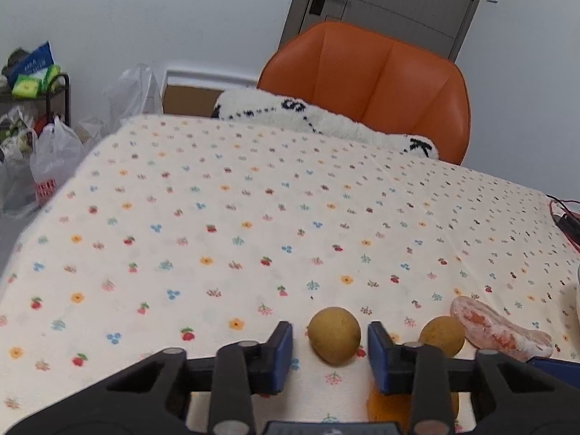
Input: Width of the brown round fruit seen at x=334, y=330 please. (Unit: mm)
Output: about 27 millimeters
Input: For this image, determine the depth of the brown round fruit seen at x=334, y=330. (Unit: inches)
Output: about 6.2 inches
